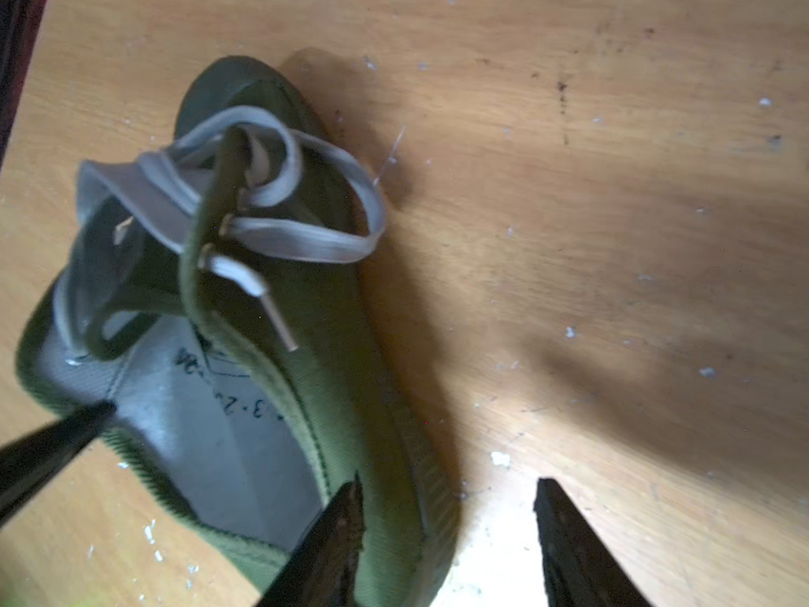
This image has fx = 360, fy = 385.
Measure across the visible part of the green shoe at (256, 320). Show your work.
True size ~ 17.6 cm
Edges: (80, 170), (449, 485)
Size in the image = sqrt((449 - 80)**2 + (485 - 170)**2) = 485 px
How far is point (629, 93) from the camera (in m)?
0.14
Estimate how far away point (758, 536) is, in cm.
11.7
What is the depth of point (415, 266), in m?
0.17
